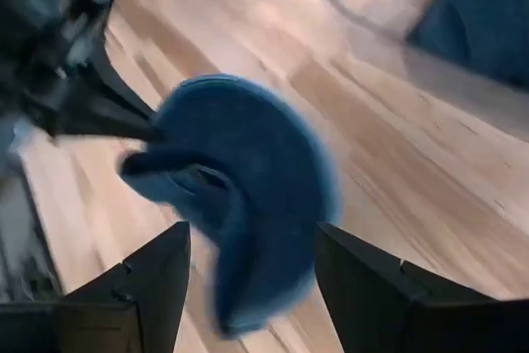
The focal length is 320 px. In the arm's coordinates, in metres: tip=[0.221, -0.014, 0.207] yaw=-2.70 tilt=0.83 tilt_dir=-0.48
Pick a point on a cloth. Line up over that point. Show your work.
Cloth: pixel (478, 33)
Where the gripper would land: (373, 254)
Error right in the image ≈ 0.106 m
Error up in the image ≈ 0.184 m
Image right, in the arm's axes = (cos(yaw), sin(yaw)) = (cos(-2.70), sin(-2.70)) = (-0.904, -0.427)
Image up, in the arm's axes = (-sin(yaw), cos(yaw)) = (0.427, -0.904)
Move = error right · image right + error up · image up = 0.106 · (-0.904, -0.427) + 0.184 · (0.427, -0.904) = (-0.017, -0.212) m
Target = tip + move = (0.221, -0.014) + (-0.017, -0.212) = (0.204, -0.226) m
Distance to move = √((-0.017)² + (-0.212)²) = 0.213 m
Lined up to begin with (within 0.02 m)? 0.213 ≥ 0.02, so no
